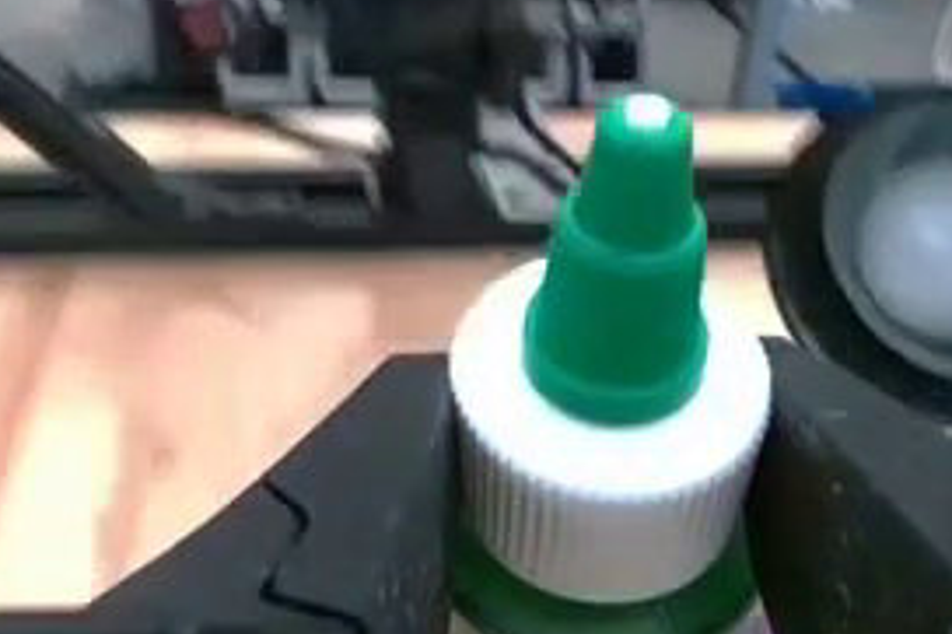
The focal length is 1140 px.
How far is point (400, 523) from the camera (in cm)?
7.1
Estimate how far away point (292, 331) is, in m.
0.510
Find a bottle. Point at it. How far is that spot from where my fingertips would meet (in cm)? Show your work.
Where the fingertips would meet: at (598, 380), depth ≈ 10.9 cm
Bottle: at (610, 376), depth ≈ 8.7 cm
Ahead = object depth - fingertip depth = 8.7 - 10.9 = -2.2 cm
Right of the fingertips ≈ -0.1 cm
Down from the fingertips ≈ -0.4 cm
Distance = sqrt(ahead^2 + right^2 + down^2) = sqrt((-2.2)^2 + (-0.1)^2 + (-0.4)^2) = 2.2 cm
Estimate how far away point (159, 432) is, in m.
0.440
